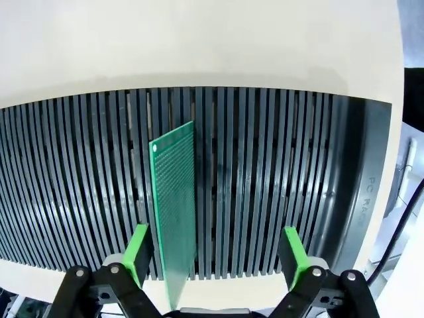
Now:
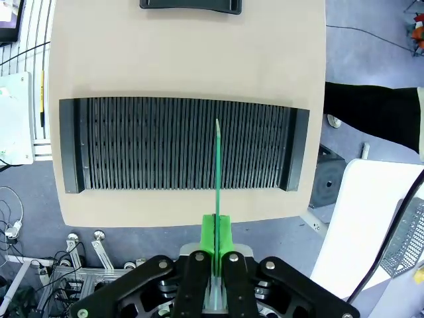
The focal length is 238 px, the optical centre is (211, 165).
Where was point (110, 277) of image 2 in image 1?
hidden
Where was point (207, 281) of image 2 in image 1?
on the gripper
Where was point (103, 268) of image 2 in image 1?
hidden
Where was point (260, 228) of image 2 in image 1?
hidden
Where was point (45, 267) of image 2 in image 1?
hidden
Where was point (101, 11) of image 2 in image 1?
out of view
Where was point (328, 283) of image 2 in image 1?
out of view
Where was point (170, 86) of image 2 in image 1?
[66, 72]
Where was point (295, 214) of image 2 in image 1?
hidden
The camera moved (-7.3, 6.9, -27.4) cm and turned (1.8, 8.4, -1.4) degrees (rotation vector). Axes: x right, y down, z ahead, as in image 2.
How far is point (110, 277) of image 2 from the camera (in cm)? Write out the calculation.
Same point in image 1: hidden, so can't triangulate
Depth by eye ≈ 135.9 cm
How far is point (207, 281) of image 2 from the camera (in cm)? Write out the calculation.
Same point in image 1: it moves with the camera, so can't triangulate
Depth by eye ≈ 9.2 cm
